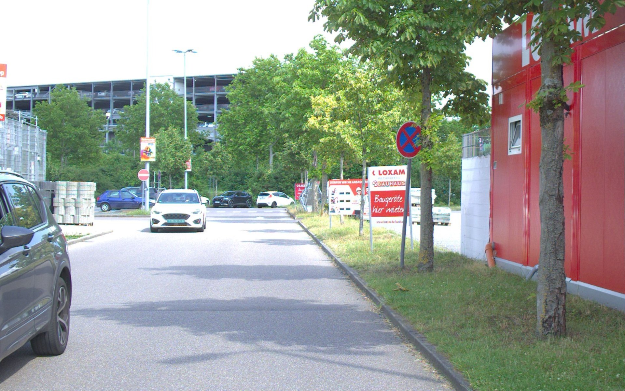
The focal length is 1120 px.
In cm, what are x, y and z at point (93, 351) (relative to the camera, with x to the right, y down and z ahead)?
(-204, 149, 1049)

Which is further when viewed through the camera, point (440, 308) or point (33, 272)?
point (440, 308)

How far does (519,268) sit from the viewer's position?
16.0 metres

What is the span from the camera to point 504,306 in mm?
12206

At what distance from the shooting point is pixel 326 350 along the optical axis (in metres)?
10.7

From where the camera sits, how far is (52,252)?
9589mm

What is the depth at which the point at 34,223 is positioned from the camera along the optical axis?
9285mm

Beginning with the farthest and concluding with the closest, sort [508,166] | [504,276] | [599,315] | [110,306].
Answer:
[508,166] → [504,276] → [110,306] → [599,315]

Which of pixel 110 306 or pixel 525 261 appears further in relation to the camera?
pixel 525 261

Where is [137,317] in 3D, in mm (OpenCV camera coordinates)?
(-2045, 1480, 13178)

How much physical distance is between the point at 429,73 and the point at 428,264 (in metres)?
3.14

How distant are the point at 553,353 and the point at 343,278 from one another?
377 inches

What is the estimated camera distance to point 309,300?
1506 centimetres

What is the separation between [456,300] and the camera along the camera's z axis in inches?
511

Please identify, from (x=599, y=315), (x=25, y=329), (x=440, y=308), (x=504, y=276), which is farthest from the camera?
(x=504, y=276)

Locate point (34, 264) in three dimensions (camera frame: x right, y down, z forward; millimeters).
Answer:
(-2153, 562, 8695)

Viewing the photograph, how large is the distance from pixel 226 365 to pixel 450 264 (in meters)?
9.28

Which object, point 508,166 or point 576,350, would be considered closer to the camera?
point 576,350

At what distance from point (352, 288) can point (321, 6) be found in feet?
13.9

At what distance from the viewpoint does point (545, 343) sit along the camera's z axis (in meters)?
9.62

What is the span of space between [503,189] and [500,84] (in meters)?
1.79

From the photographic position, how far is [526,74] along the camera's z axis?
15821 mm

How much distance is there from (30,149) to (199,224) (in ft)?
41.5
